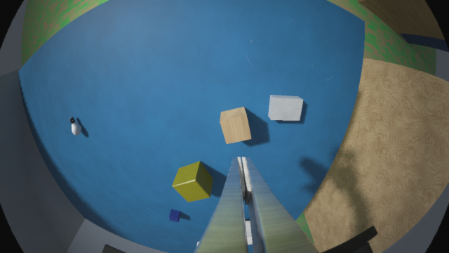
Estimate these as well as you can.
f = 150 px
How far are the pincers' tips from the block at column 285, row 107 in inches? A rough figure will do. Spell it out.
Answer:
Four inches
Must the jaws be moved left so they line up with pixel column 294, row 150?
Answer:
No
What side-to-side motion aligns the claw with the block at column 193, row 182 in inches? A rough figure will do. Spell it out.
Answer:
Left by two inches
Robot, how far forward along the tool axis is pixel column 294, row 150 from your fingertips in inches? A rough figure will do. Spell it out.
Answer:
Four inches
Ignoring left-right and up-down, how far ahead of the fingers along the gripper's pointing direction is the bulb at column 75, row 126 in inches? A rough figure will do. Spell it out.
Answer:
Three inches
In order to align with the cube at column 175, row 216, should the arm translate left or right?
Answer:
Left
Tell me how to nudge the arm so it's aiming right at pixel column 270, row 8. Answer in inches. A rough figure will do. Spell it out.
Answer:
Right by two inches and up by five inches
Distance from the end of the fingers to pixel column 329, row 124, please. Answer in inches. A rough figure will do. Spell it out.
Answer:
Seven inches
